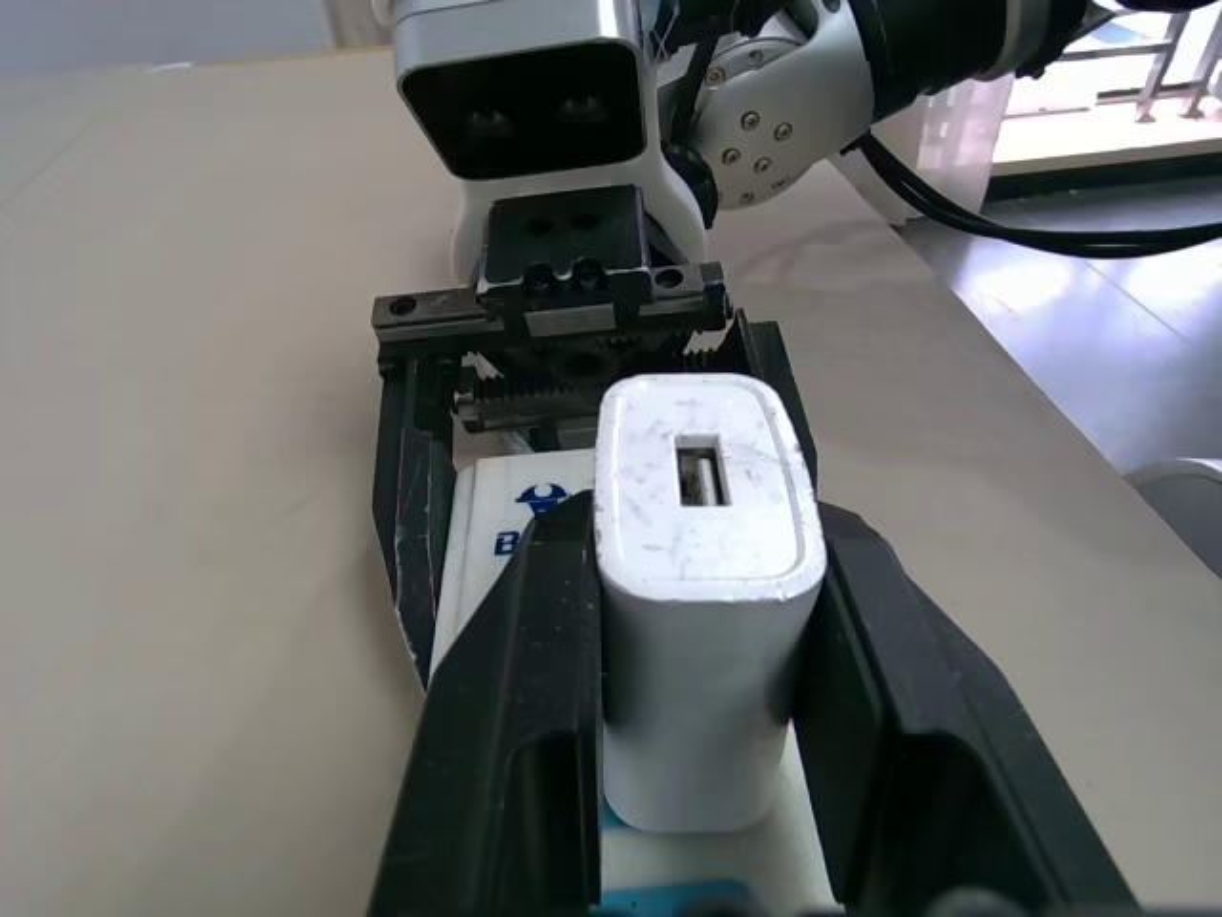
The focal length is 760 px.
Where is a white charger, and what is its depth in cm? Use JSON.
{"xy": [707, 511], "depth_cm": 8.0}
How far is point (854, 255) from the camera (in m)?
0.287
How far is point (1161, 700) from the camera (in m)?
0.151
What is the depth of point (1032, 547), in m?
0.181
